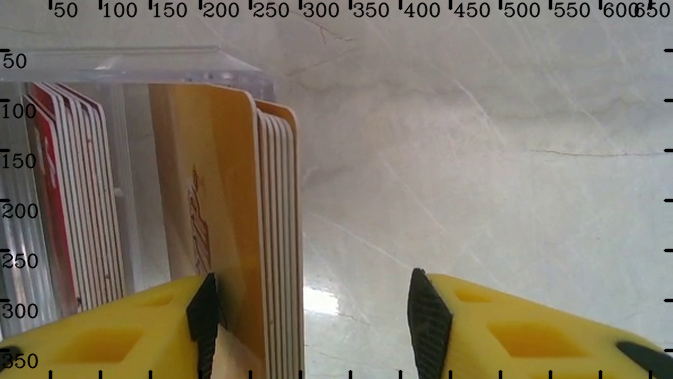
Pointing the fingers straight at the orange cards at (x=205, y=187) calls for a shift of 24 millimetres left and 18 millimetres up.
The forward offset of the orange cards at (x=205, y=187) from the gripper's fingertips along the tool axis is 14 millimetres.
